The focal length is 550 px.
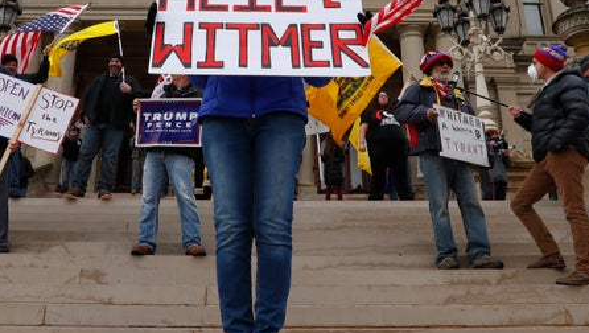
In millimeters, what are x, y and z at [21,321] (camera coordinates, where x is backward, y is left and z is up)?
(-3593, 1816, -1035)

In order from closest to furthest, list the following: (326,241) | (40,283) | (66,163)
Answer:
(40,283) → (326,241) → (66,163)

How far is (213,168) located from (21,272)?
2672 mm

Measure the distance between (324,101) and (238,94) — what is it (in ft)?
19.5

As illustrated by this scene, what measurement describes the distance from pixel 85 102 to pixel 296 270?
14.7 ft

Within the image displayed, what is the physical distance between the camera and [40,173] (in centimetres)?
1218

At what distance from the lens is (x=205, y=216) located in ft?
21.6

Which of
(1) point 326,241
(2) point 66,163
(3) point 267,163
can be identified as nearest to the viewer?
(3) point 267,163

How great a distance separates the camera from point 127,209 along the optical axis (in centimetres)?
674

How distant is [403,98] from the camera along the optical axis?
17.9ft

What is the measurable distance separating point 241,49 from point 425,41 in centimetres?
1486

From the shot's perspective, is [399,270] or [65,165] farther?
[65,165]

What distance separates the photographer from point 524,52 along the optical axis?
21426 mm

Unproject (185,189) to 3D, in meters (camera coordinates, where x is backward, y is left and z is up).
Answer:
(-5.01, 1.00, -0.21)

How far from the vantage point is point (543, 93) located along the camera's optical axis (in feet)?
16.4

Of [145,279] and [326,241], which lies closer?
[145,279]

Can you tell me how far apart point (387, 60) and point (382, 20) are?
128 cm

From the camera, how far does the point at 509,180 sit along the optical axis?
36.1 feet

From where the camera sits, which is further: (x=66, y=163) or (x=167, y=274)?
(x=66, y=163)

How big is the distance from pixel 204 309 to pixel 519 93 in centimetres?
1892

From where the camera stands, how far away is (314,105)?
8549mm

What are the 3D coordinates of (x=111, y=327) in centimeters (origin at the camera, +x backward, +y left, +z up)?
(-359, 120, -105)

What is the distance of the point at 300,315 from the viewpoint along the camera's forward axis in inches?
149
